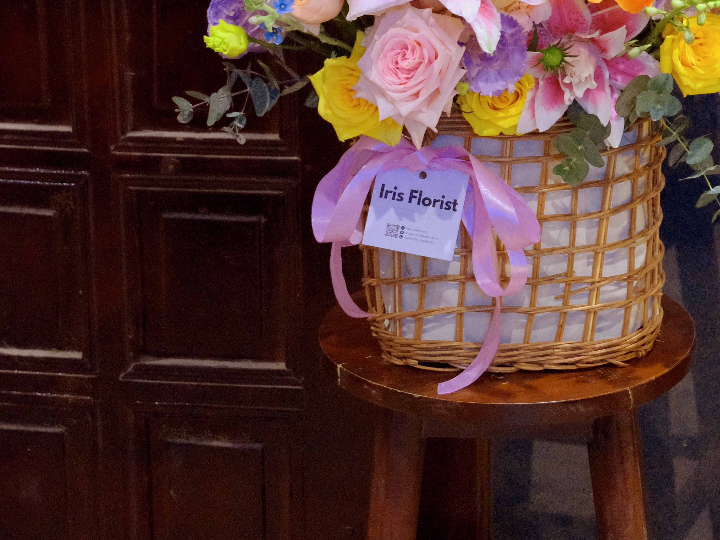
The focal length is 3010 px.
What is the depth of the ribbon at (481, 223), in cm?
250.4
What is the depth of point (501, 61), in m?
2.518
